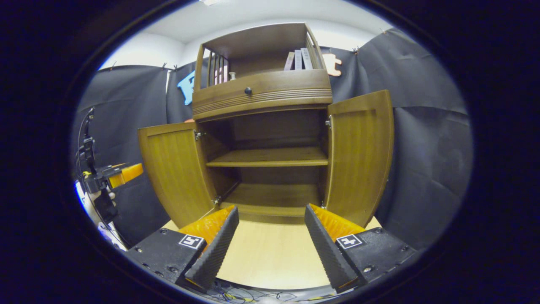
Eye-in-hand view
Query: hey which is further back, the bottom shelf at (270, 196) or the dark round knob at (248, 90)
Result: bottom shelf
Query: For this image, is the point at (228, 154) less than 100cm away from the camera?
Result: Yes
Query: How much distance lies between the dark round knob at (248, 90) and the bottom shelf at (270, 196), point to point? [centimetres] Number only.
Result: 59.6
